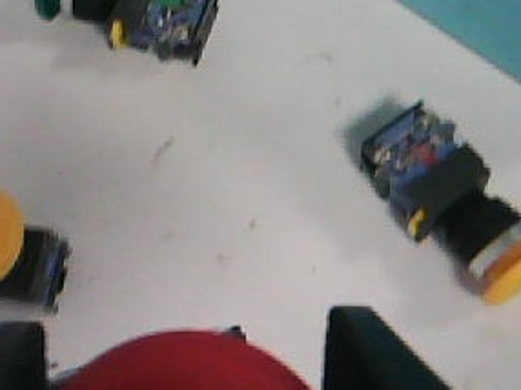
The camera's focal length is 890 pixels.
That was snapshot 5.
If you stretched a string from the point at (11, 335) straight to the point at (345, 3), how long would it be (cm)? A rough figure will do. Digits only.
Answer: 33
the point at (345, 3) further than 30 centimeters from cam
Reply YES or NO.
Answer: YES
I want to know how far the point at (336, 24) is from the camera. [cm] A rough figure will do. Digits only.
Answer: 40
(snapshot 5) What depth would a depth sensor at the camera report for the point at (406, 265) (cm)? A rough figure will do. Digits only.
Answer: 37
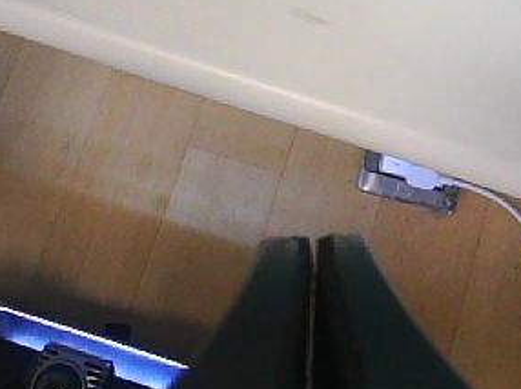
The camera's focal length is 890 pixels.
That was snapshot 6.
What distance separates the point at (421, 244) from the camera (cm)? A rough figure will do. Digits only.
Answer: 123
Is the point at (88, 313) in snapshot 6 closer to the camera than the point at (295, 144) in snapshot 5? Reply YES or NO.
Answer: NO
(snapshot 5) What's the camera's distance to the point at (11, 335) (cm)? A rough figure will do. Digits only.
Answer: 9
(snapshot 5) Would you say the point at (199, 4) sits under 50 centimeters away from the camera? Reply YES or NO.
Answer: YES
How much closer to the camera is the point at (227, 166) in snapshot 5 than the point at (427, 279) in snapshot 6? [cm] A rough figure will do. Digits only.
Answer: 85
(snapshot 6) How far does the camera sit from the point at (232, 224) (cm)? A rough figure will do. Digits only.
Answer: 117
